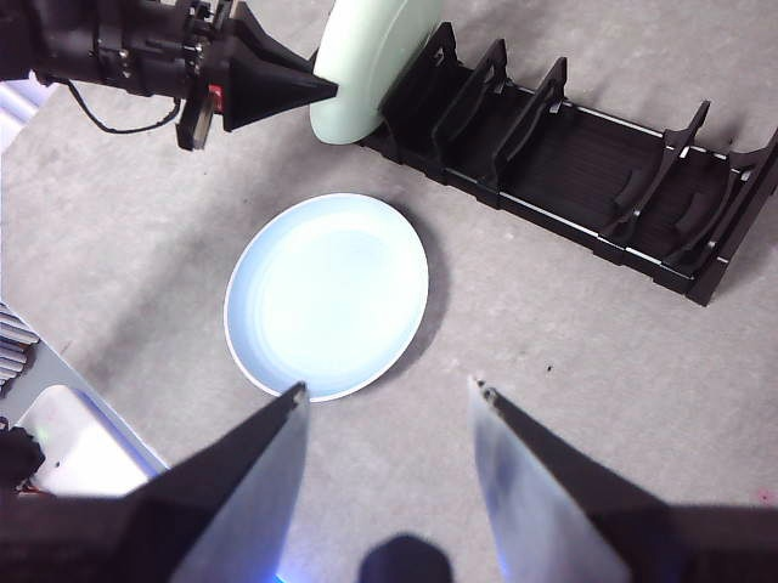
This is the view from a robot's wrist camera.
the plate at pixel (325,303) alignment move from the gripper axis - left: 2.7 inches, down: 4.9 inches
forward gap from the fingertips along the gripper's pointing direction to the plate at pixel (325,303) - 14.1 inches
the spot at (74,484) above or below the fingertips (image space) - below
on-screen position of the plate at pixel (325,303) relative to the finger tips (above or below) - above
